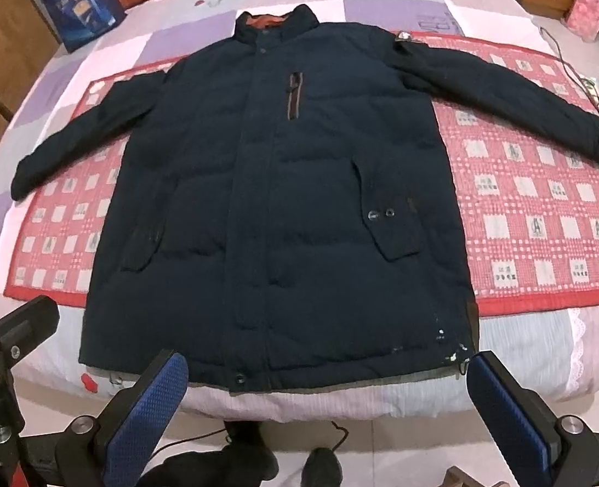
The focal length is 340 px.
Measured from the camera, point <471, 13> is 75 cm away.
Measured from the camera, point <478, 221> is 47 cm away.
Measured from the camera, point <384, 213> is 48 cm away.
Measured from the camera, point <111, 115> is 68 cm away.
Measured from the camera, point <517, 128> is 54 cm away.
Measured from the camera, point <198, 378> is 44 cm away.
